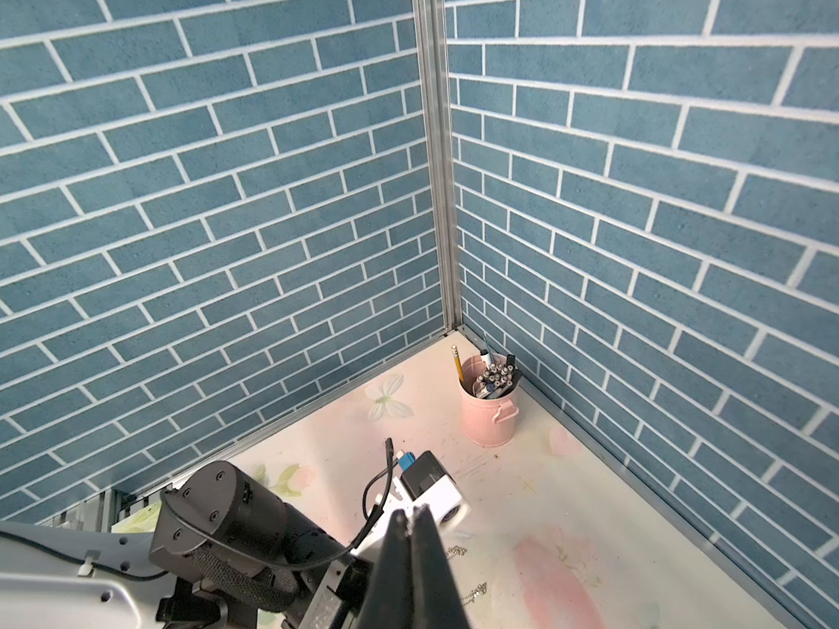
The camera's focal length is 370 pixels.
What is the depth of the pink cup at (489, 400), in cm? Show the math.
Real size ≈ 7.4 cm
Edges: (461, 401), (512, 400)
Size in pixels = √((512 − 461)² + (401 − 400)²) = 51 px
Depth = focal length × real size / size in pixels = 370 × 7.4 / 51 = 53.7 cm
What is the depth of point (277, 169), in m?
0.544
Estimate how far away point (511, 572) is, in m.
0.484
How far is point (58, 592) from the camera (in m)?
0.220
